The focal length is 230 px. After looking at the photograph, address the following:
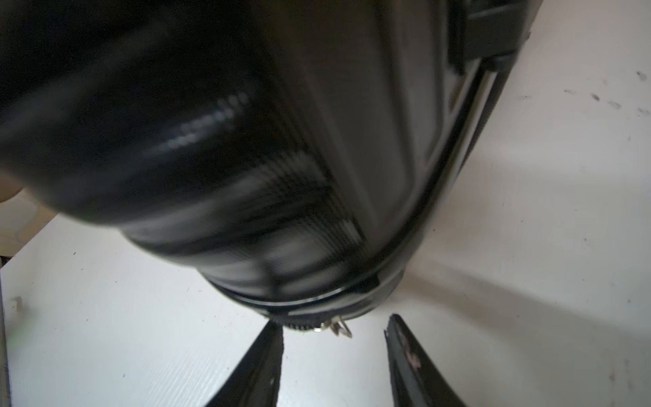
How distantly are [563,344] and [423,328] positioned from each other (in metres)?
0.072

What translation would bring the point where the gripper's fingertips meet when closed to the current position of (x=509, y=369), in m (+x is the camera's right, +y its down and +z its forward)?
(0.103, 0.038, 0.034)

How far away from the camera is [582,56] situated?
0.724 feet

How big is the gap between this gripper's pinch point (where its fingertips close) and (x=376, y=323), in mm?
84

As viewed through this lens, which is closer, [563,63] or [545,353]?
[545,353]

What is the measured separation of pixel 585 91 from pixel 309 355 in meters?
0.313

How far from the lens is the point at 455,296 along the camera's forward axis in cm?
15.6

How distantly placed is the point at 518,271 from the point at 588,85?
0.182m

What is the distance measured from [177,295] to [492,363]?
281mm

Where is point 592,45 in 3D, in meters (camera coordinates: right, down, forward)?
(0.261, -0.142, 0.223)

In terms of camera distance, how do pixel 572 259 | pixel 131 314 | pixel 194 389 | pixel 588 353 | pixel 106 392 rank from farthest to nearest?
pixel 131 314
pixel 106 392
pixel 194 389
pixel 572 259
pixel 588 353

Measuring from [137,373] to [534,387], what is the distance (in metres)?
0.309

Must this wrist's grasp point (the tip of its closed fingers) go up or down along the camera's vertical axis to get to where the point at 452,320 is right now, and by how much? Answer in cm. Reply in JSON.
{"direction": "down", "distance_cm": 2.3}

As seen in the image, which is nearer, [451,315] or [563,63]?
[451,315]

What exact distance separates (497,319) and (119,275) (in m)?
0.410

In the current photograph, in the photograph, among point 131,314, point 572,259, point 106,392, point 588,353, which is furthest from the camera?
point 131,314

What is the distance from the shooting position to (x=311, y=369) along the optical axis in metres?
0.164

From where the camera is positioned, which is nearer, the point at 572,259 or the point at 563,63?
the point at 572,259

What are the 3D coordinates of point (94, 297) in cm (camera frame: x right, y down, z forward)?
(-29.9, 11.6, 29.2)

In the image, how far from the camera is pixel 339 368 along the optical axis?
6.22 inches

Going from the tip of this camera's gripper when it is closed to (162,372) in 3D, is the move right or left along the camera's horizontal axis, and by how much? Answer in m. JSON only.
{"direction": "left", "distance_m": 0.149}

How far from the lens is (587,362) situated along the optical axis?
120 mm

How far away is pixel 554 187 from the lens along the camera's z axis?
0.550ft

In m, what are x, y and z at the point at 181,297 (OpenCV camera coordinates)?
(-0.154, 0.095, 0.242)

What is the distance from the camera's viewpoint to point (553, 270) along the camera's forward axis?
0.144 metres

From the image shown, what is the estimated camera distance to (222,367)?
0.187 meters

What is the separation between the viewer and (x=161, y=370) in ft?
0.674
